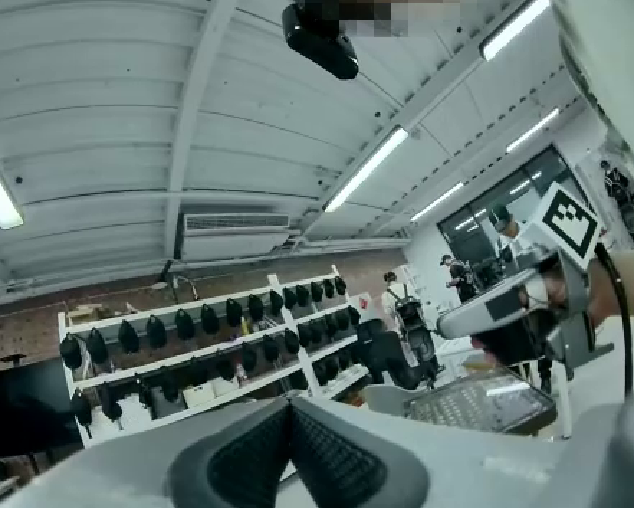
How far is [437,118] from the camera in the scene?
7.532 feet

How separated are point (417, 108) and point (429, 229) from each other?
3.72 m

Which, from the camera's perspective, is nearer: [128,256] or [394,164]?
[128,256]

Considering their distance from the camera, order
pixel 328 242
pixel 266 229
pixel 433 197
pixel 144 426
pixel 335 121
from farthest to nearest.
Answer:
pixel 433 197 > pixel 328 242 > pixel 266 229 > pixel 335 121 > pixel 144 426

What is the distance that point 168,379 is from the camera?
113.3 centimetres

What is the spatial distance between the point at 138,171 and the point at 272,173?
1220 mm

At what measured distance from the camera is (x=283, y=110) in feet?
5.13

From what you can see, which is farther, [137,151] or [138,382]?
[137,151]

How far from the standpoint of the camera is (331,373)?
6.512 ft

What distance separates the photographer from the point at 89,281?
1.50 metres

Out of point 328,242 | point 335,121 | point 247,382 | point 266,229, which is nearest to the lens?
point 247,382

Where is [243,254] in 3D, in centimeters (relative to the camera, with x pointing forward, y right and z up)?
(265.6, -92.4, 1.3)

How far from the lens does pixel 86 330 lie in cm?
96.6

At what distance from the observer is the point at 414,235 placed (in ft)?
17.34

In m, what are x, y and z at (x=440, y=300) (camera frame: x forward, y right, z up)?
(4.822, 2.932, -1.002)

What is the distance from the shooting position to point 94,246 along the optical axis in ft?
5.23

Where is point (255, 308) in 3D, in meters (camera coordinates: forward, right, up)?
(1.838, -0.547, -0.486)

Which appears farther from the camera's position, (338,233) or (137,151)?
(338,233)

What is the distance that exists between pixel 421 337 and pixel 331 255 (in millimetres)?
2110

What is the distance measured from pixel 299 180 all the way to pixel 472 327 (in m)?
2.42

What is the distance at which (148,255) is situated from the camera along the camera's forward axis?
2213mm

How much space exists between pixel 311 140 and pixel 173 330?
231.7cm

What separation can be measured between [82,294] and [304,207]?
283.7 centimetres
